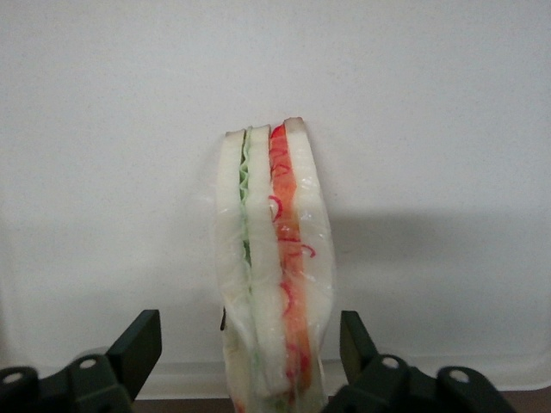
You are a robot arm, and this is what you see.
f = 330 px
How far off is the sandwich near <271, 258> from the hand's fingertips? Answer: roughly 0.04 metres
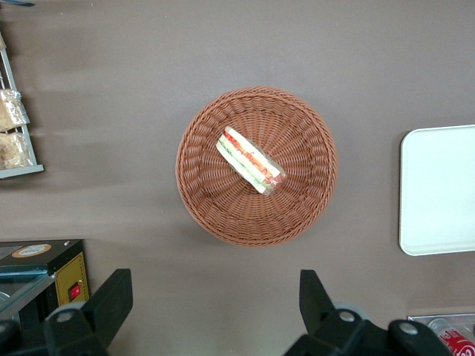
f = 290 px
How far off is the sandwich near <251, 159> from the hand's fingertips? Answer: roughly 0.33 metres
